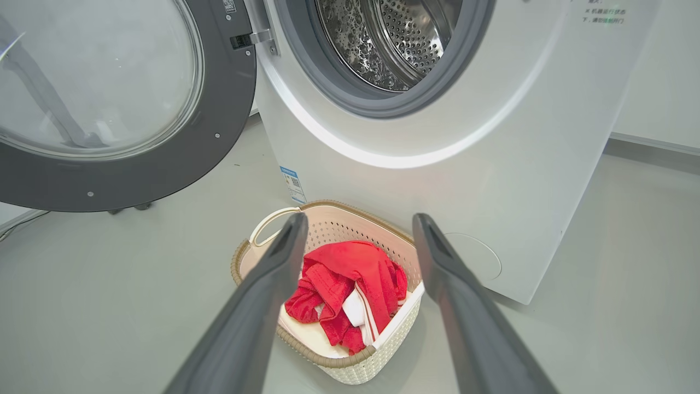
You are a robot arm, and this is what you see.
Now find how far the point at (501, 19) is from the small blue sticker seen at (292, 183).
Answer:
558 mm
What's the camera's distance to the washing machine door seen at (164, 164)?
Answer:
429 mm
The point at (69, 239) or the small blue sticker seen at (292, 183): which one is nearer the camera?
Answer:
the small blue sticker seen at (292, 183)
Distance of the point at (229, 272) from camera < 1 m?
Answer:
yes
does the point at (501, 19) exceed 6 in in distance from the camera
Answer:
yes
